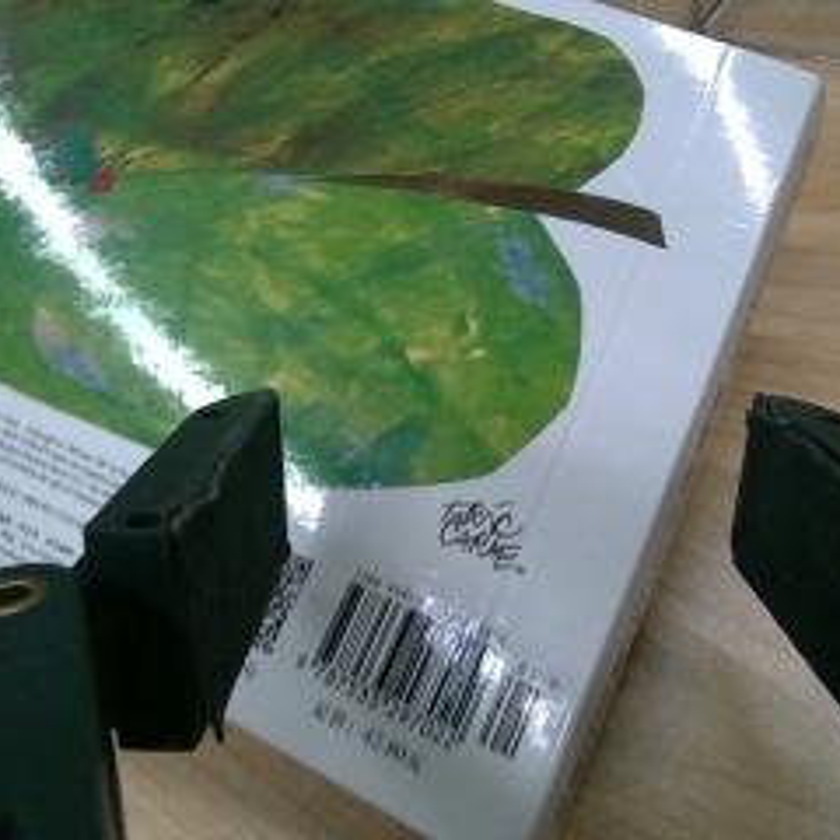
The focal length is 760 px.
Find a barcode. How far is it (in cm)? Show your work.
Location: (418, 659)
Edge pixels: (331, 619), (525, 716)
Size in the image = √((525 - 331)² + (716 - 619)²) = 217 px
True size ≈ 2.9 cm
Depth = focal length × true size / size in the image = 760 × 2.9 / 217 = 10.2 cm
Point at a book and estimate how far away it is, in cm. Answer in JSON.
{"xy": [407, 211], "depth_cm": 12.2}
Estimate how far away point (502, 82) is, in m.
0.127
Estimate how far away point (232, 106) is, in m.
0.131
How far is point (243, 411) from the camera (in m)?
0.083
